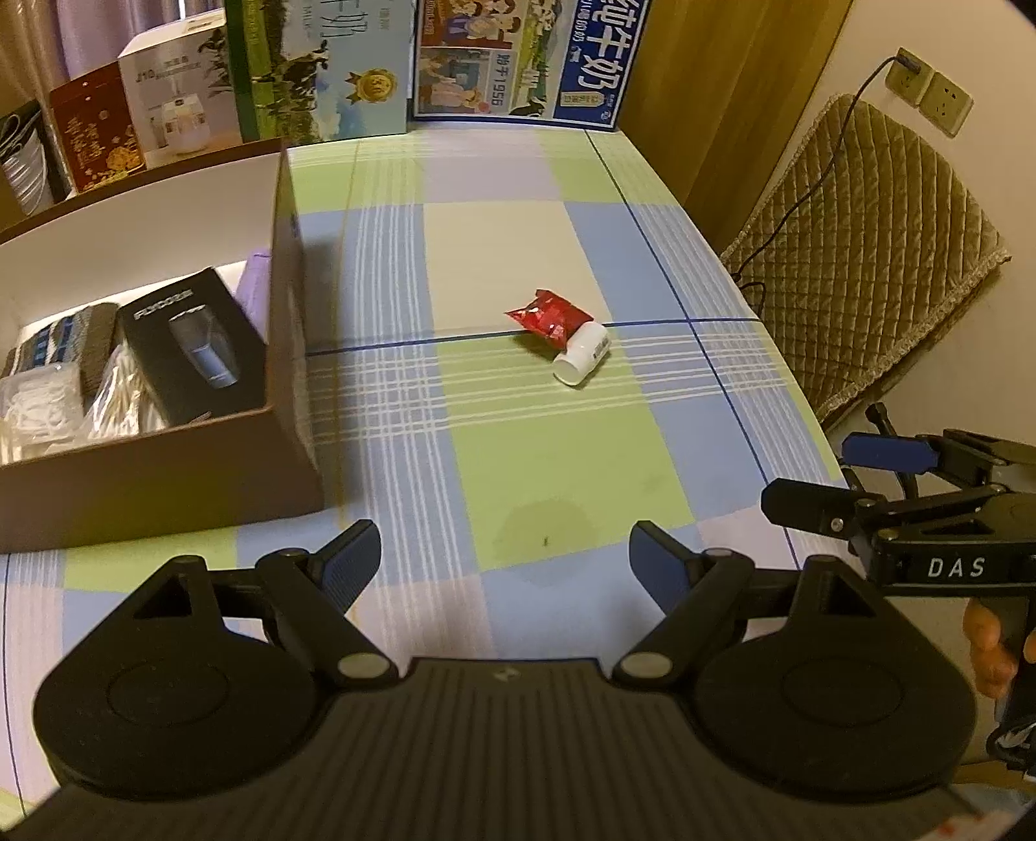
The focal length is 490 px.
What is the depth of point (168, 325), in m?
0.24
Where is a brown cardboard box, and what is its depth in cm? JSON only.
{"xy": [162, 479], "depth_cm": 18.7}
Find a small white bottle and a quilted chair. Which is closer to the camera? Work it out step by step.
Small white bottle: pixel (581, 354), depth ≈ 33.5 cm
Quilted chair: pixel (861, 258), depth ≈ 61.5 cm
Depths: 33.5 < 61.5
Answer: small white bottle
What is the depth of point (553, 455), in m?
0.32
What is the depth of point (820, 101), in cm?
63.4
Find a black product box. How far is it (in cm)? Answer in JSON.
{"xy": [193, 345], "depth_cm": 24.6}
